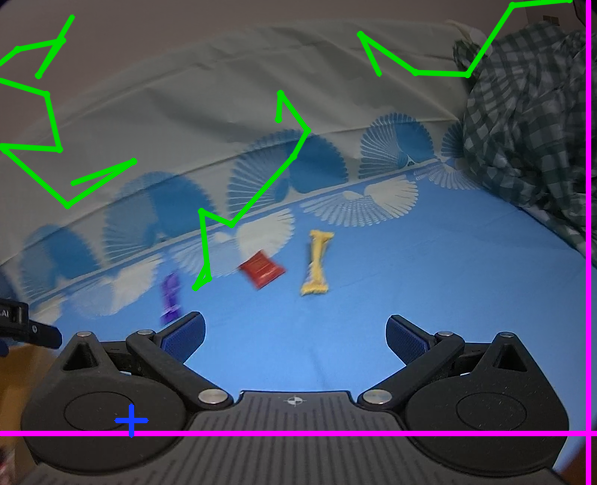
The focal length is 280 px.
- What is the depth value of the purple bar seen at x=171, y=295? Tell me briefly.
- Looks like 445 mm.
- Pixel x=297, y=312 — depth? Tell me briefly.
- Close to 382 mm.
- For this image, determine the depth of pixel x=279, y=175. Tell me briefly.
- About 563 mm from the camera.
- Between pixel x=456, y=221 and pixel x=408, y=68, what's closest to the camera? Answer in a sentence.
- That's pixel x=456, y=221.
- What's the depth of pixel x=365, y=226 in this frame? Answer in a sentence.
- It's about 511 mm away.
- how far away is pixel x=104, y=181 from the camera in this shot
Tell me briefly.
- Depth: 458 mm.
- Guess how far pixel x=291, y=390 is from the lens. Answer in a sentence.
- Its depth is about 289 mm.
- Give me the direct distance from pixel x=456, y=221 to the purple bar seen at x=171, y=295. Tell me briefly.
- Estimated: 537 mm.
